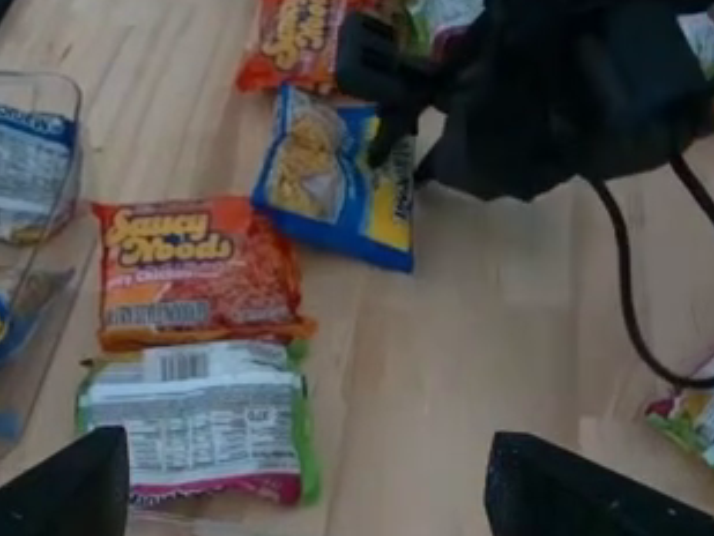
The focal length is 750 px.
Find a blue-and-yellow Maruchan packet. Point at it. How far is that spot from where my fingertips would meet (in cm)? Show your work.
Where the fingertips would meet: at (319, 468), depth: about 11.0 cm
Blue-and-yellow Maruchan packet: at (329, 169), depth: about 52.4 cm
Forward = object depth - fingertip depth = 52.4 - 11.0 = 41.4 cm
Right of the fingertips: about 4.5 cm
Down from the fingertips: about -13.6 cm
Total distance = sqrt(forward^2 + right^2 + down^2) = sqrt(41.4^2 + 4.5^2 + (-13.6)^2) = 43.8 cm
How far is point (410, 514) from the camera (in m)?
0.43
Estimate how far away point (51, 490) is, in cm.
8.1
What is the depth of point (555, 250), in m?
0.53
